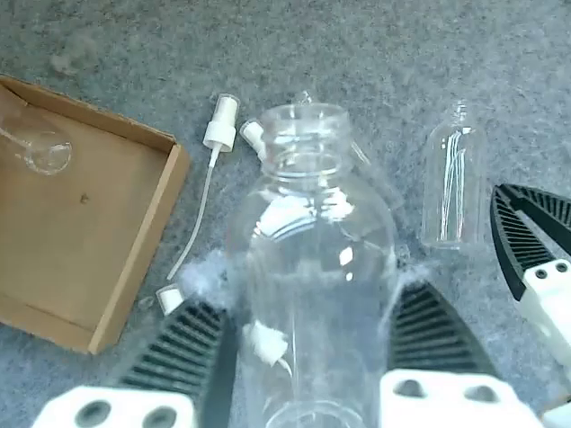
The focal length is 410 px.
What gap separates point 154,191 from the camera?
0.324m

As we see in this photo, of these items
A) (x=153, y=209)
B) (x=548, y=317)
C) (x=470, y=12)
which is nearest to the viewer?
(x=548, y=317)

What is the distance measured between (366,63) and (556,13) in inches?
6.35

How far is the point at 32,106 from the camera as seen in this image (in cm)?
31.9

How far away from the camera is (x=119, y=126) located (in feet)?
1.019

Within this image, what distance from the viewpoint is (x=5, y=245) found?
324 mm

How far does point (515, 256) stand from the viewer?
0.223 metres

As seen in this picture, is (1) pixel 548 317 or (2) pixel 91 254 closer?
(1) pixel 548 317

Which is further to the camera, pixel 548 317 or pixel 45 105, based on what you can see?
pixel 45 105

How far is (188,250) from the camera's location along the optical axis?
12.53 inches

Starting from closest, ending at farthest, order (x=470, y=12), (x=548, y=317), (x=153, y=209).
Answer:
(x=548, y=317), (x=153, y=209), (x=470, y=12)

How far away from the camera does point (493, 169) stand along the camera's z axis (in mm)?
316

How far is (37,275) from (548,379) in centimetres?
39.2

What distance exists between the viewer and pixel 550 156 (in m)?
0.315

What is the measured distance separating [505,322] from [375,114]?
0.607 feet

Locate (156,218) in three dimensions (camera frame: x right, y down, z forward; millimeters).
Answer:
(-96, 4, 300)

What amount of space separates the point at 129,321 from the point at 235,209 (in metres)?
0.118

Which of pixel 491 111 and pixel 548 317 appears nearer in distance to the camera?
pixel 548 317

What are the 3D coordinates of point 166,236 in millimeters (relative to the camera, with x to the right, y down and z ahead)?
(-94, 18, 321)

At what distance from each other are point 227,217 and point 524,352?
0.796 feet

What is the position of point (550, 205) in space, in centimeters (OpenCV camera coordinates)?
(15.2, -0.5, 23.4)

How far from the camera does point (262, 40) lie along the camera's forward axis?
33.8 cm

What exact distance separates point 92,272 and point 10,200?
3.60 inches
